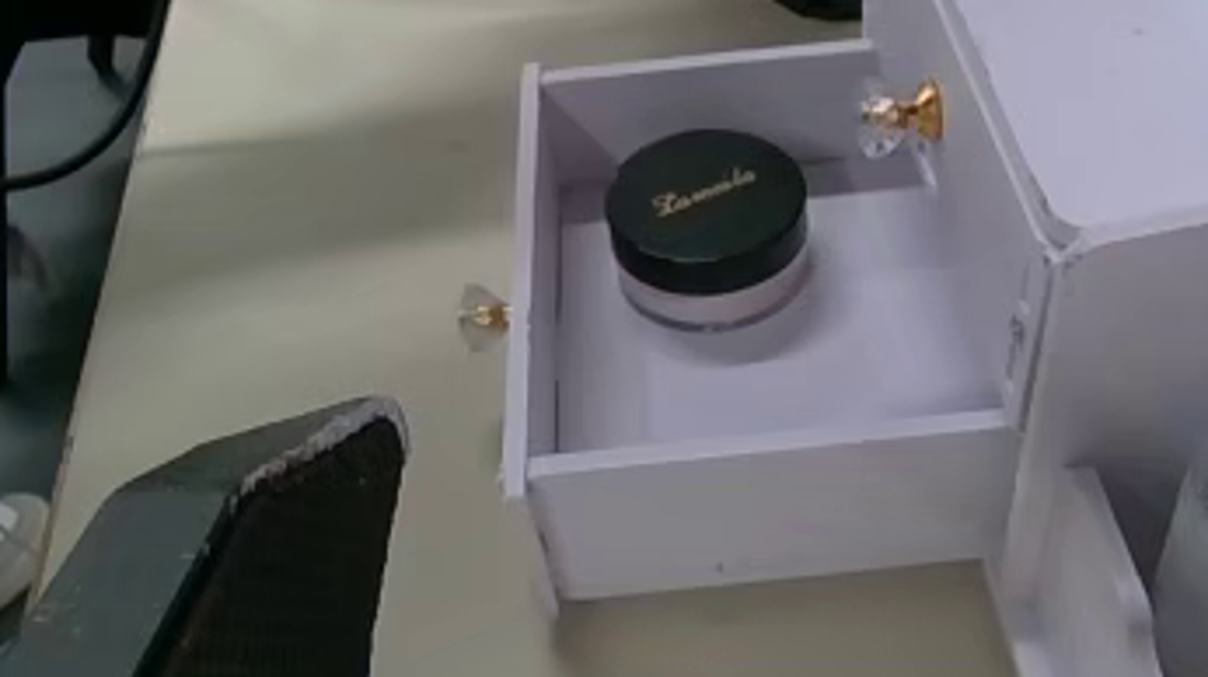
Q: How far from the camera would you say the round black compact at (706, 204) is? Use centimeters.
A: Approx. 35.9 cm
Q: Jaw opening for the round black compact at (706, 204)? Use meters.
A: Approx. 0.050 m
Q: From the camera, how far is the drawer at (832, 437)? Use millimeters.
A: Approx. 285 mm
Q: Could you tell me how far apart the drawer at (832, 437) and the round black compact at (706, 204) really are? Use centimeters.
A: Approx. 9.5 cm
